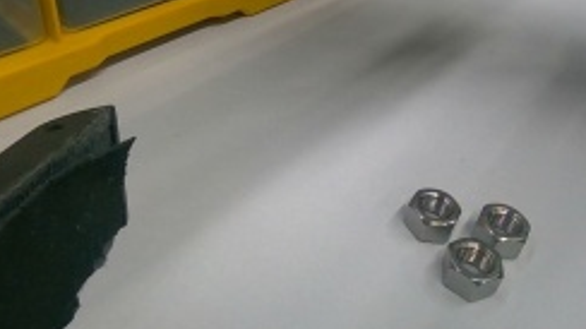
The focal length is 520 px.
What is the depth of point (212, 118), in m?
0.27
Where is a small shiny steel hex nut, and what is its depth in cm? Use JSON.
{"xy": [500, 229], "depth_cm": 21.8}
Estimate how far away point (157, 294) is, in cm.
18.9
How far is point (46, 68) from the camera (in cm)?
25.9
